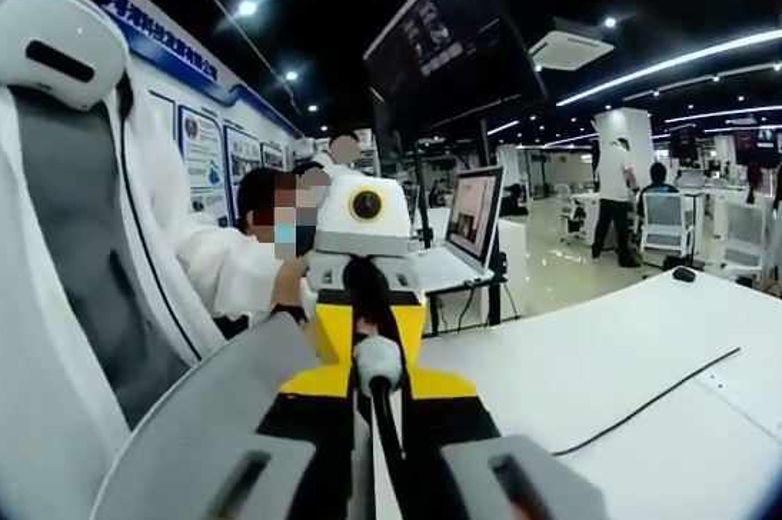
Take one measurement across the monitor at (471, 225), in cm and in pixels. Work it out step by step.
Actual size ~ 23.4 cm
Endpoints: (465, 258), (483, 169)
Size in the image = sqrt((483 - 465)**2 + (258 - 169)**2) = 91 px
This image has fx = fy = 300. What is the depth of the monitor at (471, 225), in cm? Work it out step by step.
Distance = focal length * actual size / size in the image = 300 * 23.4 / 91 = 77.1 cm
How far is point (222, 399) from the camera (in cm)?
22.2
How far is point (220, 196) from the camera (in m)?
2.337
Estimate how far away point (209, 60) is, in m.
2.100
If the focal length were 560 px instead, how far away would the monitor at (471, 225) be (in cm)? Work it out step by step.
Distance = focal length * actual size / size in the image = 560 * 23.4 / 91 = 144.0 cm
